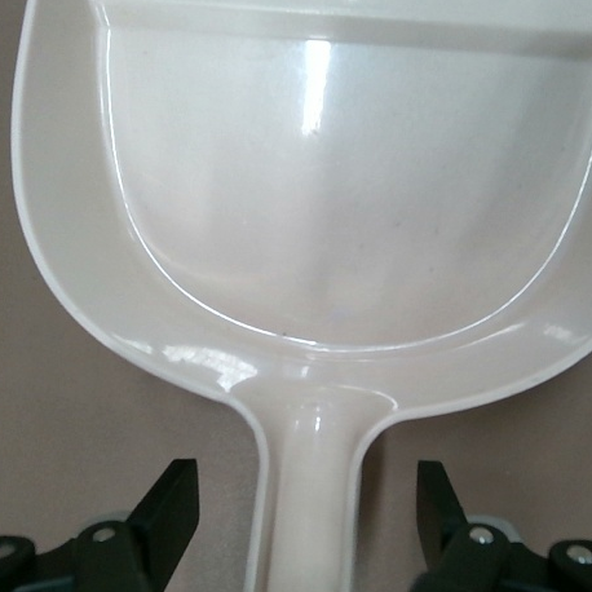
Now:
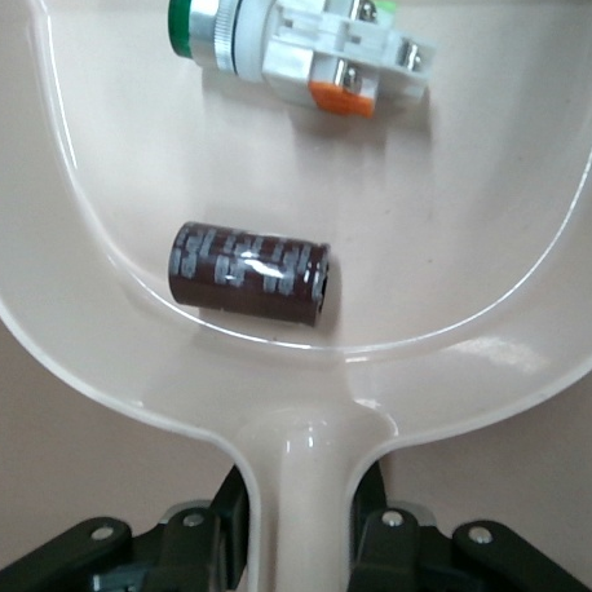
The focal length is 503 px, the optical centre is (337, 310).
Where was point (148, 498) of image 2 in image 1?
[87, 368]
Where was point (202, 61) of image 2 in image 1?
moved
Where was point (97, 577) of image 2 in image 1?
on the gripper
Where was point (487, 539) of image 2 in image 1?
on the gripper
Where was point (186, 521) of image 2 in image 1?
on the gripper
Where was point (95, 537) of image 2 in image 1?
on the gripper
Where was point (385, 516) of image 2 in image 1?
on the gripper
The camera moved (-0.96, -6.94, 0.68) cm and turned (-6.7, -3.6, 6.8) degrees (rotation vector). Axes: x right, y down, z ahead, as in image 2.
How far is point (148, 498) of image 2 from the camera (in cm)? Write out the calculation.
In image 1: (87, 368)
Lens distortion: small
Corrected for the turn = (87, 368) rotated by (6.7, 3.6, -6.8) degrees = (132, 334)
Parallax in y = 334 - 498 = -164 px
Pixels from centre = 334 - 310 = 24 px
Depth = (focal length * move down - pixels from centre * move ahead) / parallax = (503 * (-6.94) - 24 * 0.68) / (-164) = (-3490.82 - 16.32) / (-164) = -3507.14 / (-164) = 21.4 cm
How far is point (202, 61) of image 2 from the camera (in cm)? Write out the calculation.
In image 1: it moved, so can't triangulate
Depth: about 18.0 cm
